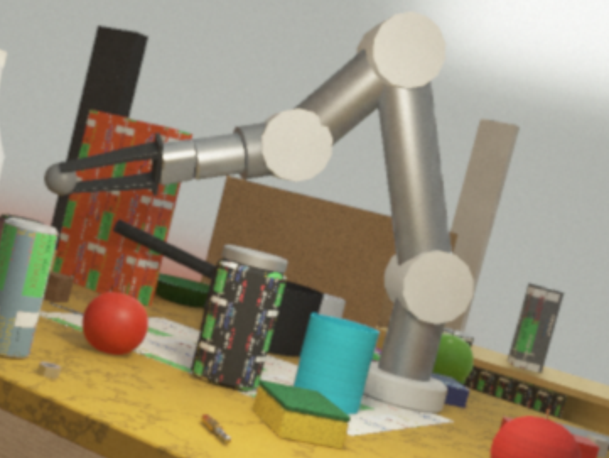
<question>Do you think pixel (26, 244) or the box seen at (98, 213) is closer to the camera?</question>
<answer>pixel (26, 244)</answer>
<question>Is the camera more than 0.65 m away from pixel (287, 350)?</question>
<answer>yep</answer>
<question>What's farther from the viewpoint: pixel (201, 301) or pixel (336, 333)?</question>
<answer>pixel (201, 301)</answer>
<question>Depth estimate for pixel (277, 293), please. (Unit: meters) Number only.</question>
<answer>1.17</answer>
<question>Pixel (417, 281) nearer to the lens than pixel (231, 333)?</question>
<answer>nope</answer>
<question>Estimate how far pixel (336, 333) lies from the box seen at (98, 213) in the physical scene. (Unit: meters) Number only.</question>
<answer>0.65</answer>
